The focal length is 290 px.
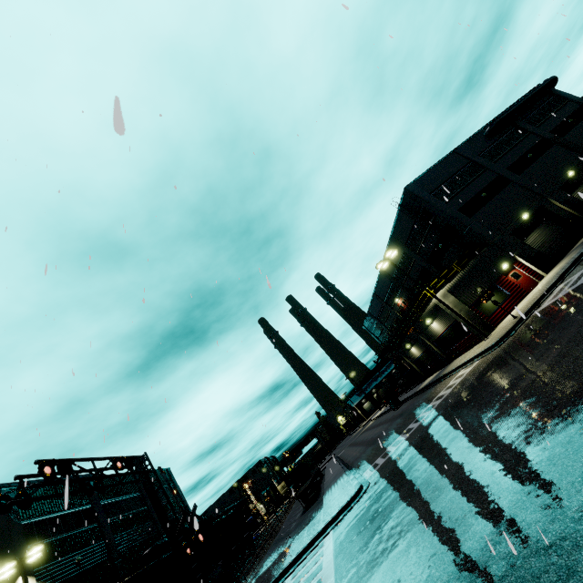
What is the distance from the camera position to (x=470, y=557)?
15.7ft

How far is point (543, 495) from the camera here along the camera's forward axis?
4.60 m

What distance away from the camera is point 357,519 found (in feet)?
38.5

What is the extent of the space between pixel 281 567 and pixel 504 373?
14.0m

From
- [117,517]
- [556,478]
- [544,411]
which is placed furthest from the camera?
[117,517]

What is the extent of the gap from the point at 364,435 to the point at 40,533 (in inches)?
1580

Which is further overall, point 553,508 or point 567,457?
point 567,457

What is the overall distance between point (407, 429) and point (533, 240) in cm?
2136

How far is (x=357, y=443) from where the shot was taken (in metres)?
46.9

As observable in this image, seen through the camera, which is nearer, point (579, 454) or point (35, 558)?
point (579, 454)

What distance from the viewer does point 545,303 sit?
55.5 feet

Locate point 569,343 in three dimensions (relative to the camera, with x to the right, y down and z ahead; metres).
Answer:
(8.46, 1.59, 8.86)

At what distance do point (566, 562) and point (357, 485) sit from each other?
47.2 ft

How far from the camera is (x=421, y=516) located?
7.39 meters

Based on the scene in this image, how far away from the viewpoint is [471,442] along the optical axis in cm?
876

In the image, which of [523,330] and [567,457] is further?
[523,330]

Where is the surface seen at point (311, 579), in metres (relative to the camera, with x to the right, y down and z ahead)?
(0.72, 10.09, 10.20)

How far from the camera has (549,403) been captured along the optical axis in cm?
686

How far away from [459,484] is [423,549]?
6.15 ft

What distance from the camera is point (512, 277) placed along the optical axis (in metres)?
25.0

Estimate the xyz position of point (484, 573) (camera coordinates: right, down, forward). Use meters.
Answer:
(2.82, 4.13, 4.27)

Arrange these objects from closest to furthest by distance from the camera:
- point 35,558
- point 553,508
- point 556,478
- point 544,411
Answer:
1. point 553,508
2. point 556,478
3. point 544,411
4. point 35,558

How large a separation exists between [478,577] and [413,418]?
19.0 meters
